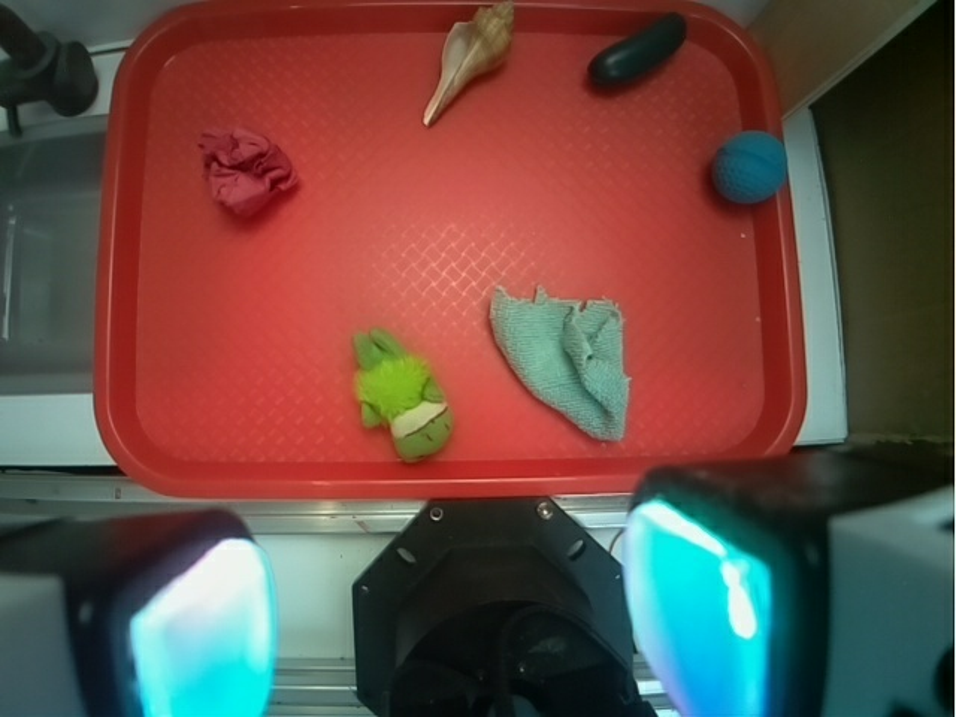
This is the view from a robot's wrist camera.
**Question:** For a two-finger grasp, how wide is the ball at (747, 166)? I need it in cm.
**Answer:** 4 cm.

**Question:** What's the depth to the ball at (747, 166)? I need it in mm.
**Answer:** 263 mm.

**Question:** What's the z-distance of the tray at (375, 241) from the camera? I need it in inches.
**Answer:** 11 in.

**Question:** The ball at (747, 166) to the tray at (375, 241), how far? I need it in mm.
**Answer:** 215 mm.

